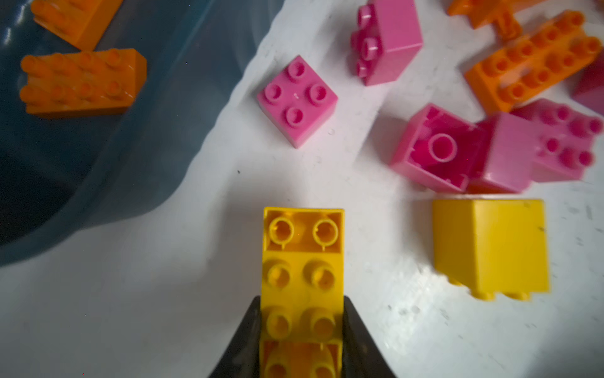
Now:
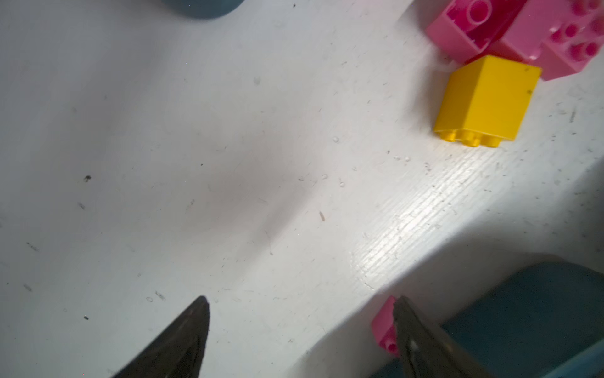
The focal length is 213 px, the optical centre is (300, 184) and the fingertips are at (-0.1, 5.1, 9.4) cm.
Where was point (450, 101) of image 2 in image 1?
[445, 240]
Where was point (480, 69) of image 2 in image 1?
[472, 216]
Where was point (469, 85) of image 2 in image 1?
[465, 233]
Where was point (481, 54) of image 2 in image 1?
[462, 192]
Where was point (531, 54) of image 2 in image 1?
[526, 187]
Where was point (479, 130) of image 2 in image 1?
[502, 289]
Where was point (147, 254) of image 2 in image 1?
out of view
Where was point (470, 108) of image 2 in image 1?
[479, 264]
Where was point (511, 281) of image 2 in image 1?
out of view
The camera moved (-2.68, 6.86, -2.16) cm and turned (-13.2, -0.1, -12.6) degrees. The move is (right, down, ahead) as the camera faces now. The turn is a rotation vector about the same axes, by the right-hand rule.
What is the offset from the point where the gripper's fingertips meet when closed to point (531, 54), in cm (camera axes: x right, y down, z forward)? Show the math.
In image 1: (526, 187)
Lens distortion: small
Corrected for the turn = (526, 187) rotated by (13.2, 0.1, 12.6) degrees = (525, 188)
Disparity in y = 188 - 54 = 134 px
Pixels from centre = 188 - 184 = 4 px
Depth = (focal length × move down - pixels from centre × move ahead) / disparity = (213 × 6.86 - 4 × (-2.16)) / 134 = (1461.18 - (-8.64)) / 134 = 1469.82 / 134 = 11.0 cm
Right of the camera ≈ 12.0 cm
Down from the camera ≈ -6.3 cm
Offset = (right, down, depth) - fingertips = (12.0, -6.3, 11.0) - (-0.1, 5.1, 9.4) = (12.1, -11.4, 1.6) cm
If I closed now, would that point be between the fingertips? no
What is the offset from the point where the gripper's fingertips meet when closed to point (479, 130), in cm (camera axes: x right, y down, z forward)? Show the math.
In image 1: (502, 289)
Lens distortion: small
Corrected for the turn = (502, 289) rotated by (13.2, 0.1, 12.6) degrees = (463, 270)
Disparity in y = 270 - 130 = 140 px
Pixels from centre = 270 - 184 = 86 px
Depth = (focal length × move down - pixels from centre × move ahead) / disparity = (213 × 6.86 - 86 × (-2.16)) / 140 = (1461.18 - (-185.76)) / 140 = 1646.94 / 140 = 11.8 cm
Right of the camera ≈ 10.0 cm
Down from the camera ≈ -2.8 cm
Offset = (right, down, depth) - fingertips = (10.0, -2.8, 11.8) - (-0.1, 5.1, 9.4) = (10.1, -7.9, 2.4) cm
If I closed now, would that point be between the fingertips? no
